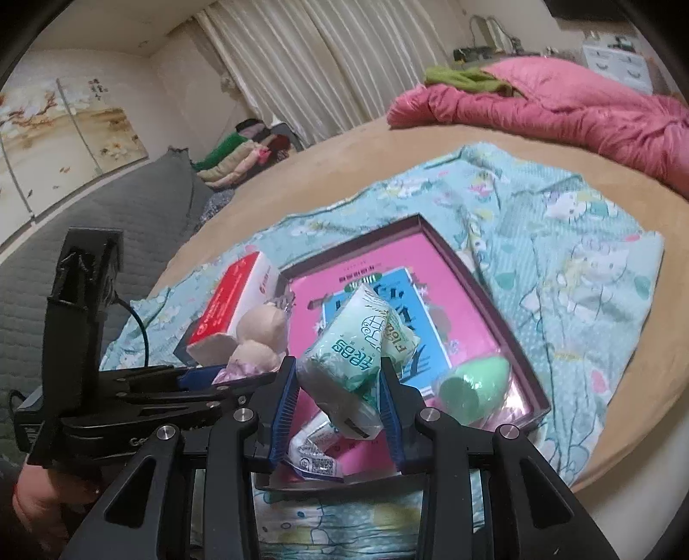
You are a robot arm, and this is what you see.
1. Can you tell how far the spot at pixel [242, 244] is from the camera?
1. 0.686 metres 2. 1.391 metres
1. 0.686 metres
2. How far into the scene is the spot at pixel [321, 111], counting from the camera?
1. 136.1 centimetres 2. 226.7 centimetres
2. 226.7 centimetres
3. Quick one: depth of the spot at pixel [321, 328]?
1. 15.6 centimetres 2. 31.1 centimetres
2. 31.1 centimetres
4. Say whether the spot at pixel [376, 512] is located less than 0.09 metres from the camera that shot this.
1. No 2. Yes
1. No
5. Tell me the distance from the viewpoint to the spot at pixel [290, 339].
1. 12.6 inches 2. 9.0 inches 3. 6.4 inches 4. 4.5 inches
1. 12.6 inches
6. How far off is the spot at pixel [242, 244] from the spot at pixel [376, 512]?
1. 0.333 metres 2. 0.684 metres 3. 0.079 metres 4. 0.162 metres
2. 0.684 metres
